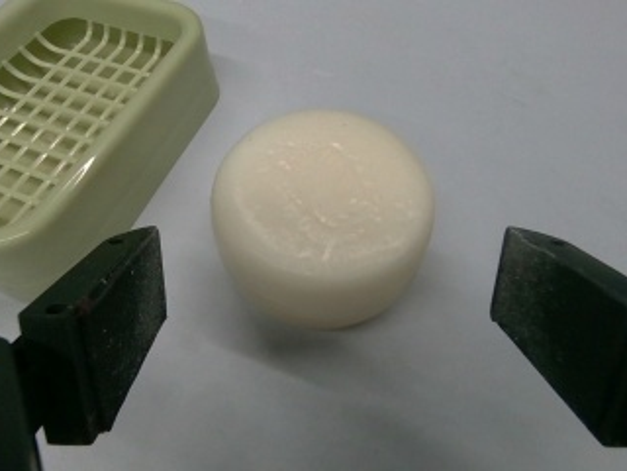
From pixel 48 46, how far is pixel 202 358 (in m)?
0.15

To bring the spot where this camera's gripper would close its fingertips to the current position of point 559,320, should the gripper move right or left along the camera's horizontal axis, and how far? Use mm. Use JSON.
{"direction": "right", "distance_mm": 40}

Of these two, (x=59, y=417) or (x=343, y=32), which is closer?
(x=59, y=417)

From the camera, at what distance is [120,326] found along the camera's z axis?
7.2 centimetres

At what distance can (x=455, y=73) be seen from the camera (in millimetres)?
201

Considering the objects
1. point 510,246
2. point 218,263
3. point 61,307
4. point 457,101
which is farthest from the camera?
point 457,101

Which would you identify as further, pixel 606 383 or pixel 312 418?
pixel 312 418

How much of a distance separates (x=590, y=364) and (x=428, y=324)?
70 millimetres

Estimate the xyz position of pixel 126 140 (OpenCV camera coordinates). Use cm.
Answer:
(-6.1, -3.1, 13.5)

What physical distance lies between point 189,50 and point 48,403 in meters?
0.13

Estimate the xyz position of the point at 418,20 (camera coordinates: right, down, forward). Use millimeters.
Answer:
(53, -110, 220)

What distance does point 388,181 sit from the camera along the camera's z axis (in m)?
0.12

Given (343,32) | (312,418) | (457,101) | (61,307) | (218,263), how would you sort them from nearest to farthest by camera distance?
(61,307) < (312,418) < (218,263) < (457,101) < (343,32)

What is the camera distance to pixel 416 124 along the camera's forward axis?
184 mm

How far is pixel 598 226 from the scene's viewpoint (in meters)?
0.16

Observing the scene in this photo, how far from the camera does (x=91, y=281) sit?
6.8cm

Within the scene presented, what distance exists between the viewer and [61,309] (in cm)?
6.2

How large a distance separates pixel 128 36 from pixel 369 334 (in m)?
0.16

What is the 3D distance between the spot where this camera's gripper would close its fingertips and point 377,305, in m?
0.02

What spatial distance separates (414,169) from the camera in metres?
0.12

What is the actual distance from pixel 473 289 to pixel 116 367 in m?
0.12

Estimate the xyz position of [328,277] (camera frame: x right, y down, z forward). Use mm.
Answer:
(4, 11, 108)

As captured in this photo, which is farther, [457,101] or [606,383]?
[457,101]

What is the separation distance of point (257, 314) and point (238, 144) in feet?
0.18

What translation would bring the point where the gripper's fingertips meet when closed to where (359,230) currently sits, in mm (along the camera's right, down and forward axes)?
(9, -8, 0)

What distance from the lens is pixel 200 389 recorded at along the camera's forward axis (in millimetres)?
126

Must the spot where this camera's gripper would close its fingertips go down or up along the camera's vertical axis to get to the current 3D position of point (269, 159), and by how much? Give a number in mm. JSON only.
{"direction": "up", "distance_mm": 28}
